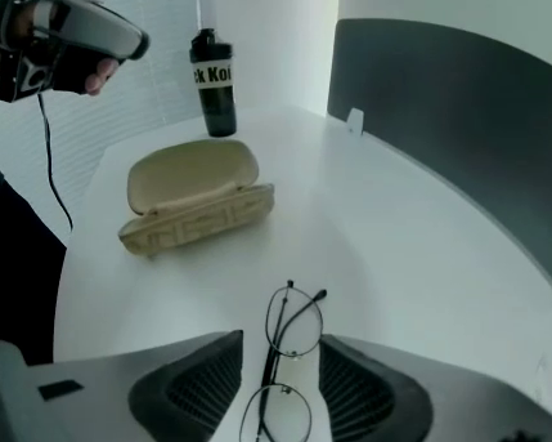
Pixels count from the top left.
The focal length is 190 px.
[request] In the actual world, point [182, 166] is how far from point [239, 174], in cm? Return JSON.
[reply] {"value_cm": 7.5}
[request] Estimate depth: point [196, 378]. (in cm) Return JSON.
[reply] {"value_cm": 5.8}
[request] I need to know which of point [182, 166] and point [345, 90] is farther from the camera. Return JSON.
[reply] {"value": "point [345, 90]"}
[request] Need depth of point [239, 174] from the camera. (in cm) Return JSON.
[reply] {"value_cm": 25.2}
